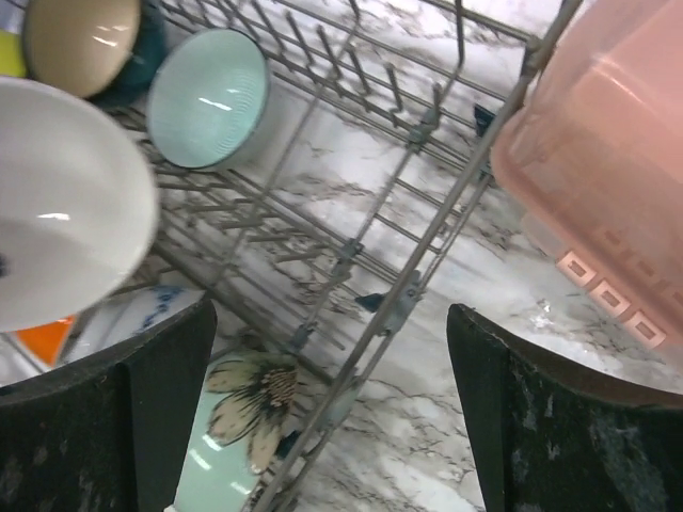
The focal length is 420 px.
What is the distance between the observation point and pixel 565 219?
0.651 ft

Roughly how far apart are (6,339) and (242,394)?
1.267 ft

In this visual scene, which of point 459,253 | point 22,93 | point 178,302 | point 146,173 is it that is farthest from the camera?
point 459,253

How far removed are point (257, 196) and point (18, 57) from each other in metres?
0.23

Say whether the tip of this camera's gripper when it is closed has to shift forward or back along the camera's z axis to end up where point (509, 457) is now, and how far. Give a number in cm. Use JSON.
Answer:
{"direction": "back", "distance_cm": 5.9}

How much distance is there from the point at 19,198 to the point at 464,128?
0.29 meters

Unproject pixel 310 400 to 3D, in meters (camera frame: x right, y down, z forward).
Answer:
(-0.030, 0.120, 0.355)

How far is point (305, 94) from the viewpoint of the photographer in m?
0.37

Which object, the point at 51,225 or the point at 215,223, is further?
the point at 215,223

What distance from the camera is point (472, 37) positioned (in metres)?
0.33

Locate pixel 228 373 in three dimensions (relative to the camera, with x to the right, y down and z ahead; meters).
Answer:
(-0.071, 0.070, 0.254)

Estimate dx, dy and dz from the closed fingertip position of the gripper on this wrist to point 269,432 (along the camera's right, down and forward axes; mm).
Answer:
(-36, 77, 83)

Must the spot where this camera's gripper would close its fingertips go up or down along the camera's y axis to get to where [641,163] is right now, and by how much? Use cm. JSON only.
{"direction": "up", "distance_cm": 4.8}

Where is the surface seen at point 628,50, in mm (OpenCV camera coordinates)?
(79, -58, 115)

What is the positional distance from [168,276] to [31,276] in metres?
0.20

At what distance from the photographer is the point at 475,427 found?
113mm

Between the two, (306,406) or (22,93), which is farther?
(306,406)

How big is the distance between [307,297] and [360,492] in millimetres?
165

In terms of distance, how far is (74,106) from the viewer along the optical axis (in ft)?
0.57

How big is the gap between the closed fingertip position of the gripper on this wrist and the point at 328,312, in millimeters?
208

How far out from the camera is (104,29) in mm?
343

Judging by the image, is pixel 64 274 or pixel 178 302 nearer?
pixel 64 274

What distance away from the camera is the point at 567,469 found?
0.07 m

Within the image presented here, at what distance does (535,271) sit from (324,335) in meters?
0.17

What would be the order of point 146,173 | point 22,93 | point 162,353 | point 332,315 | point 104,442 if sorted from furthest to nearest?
point 332,315 > point 146,173 > point 22,93 > point 162,353 > point 104,442

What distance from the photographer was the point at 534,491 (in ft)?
0.26

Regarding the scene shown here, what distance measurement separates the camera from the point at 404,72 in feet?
1.14
